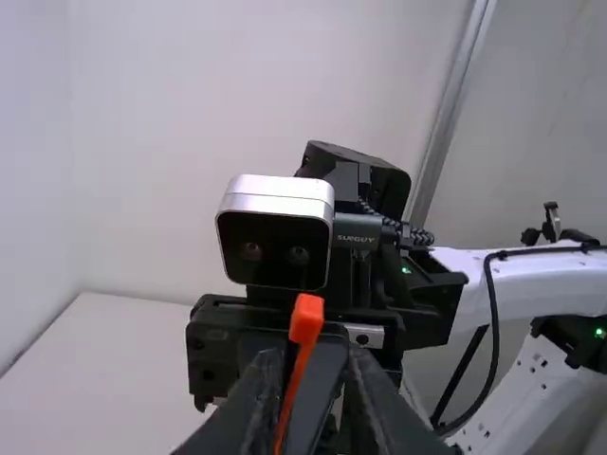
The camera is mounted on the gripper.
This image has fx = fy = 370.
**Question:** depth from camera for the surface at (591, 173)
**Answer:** around 35.4 in

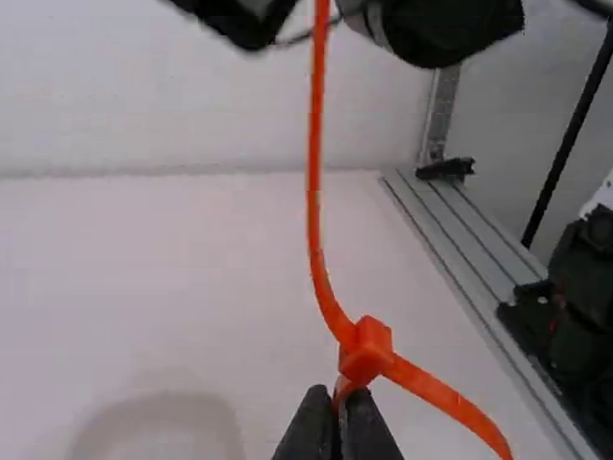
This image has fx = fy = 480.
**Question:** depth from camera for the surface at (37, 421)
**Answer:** around 16.8 in

